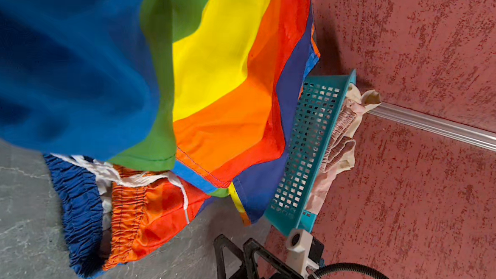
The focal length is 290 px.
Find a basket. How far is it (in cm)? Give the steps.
Pixel: (318, 106)
Endpoints: (284, 234), (332, 76)
Size in pixels = sqrt((332 - 284)**2 + (234 - 76)**2) = 165 px
Actual size ~ 30.2 cm
Distance from the camera = focal length * actual size / size in pixels = 290 * 30.2 / 165 = 53.1 cm
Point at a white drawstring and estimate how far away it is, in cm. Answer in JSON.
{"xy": [137, 180], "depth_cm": 22.8}
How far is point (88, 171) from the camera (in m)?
0.204
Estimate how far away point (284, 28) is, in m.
0.292
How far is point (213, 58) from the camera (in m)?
0.210
